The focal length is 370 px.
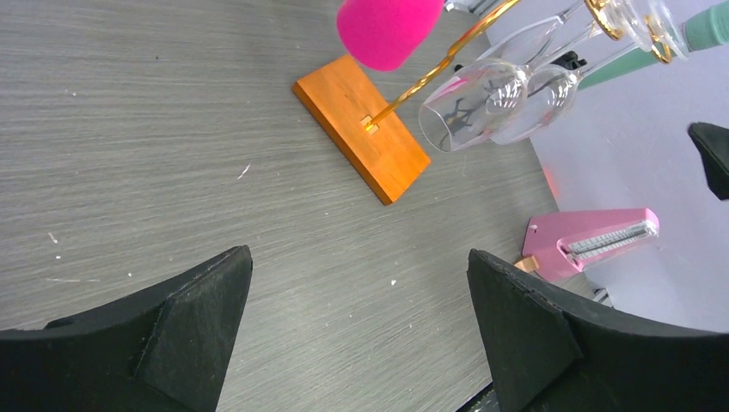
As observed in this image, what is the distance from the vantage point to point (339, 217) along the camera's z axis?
0.490 metres

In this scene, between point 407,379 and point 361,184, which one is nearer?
point 407,379

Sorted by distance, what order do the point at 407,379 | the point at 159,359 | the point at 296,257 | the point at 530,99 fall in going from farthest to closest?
the point at 407,379, the point at 296,257, the point at 530,99, the point at 159,359

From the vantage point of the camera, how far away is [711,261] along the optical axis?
67.4cm

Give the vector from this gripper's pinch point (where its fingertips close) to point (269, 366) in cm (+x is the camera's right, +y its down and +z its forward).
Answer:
(-9.6, 14.8, 23.5)

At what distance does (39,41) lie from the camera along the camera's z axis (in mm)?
358

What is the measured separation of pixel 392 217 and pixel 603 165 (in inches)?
20.97

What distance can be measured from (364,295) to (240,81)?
1.037 feet

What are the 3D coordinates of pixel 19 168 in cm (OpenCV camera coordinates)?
(-30.1, -3.4, 32.0)

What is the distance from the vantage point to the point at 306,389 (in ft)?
1.307

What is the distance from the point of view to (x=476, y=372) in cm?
54.1

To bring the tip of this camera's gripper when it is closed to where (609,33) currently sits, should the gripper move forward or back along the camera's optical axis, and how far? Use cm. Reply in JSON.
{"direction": "forward", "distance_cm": 9.1}

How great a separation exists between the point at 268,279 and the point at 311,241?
0.072 meters

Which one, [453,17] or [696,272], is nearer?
[696,272]

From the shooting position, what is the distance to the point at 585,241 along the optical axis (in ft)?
2.081

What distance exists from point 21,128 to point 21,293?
148 mm

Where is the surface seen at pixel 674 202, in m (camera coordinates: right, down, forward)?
(0.591, -0.010, 0.700)

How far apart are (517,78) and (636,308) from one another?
726 mm

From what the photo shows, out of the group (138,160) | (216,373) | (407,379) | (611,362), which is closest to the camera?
(611,362)

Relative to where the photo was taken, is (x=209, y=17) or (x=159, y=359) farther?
(x=209, y=17)

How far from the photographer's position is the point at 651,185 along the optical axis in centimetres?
72.2

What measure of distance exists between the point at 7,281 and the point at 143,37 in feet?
0.928

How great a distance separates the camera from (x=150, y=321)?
79 mm

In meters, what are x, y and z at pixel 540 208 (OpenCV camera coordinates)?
(0.372, 0.002, 0.782)

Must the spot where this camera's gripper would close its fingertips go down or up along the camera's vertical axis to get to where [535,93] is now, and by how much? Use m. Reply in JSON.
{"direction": "up", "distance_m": 0.119}

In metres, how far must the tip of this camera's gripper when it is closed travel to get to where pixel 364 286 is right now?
0.341

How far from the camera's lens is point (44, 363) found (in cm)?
5.3
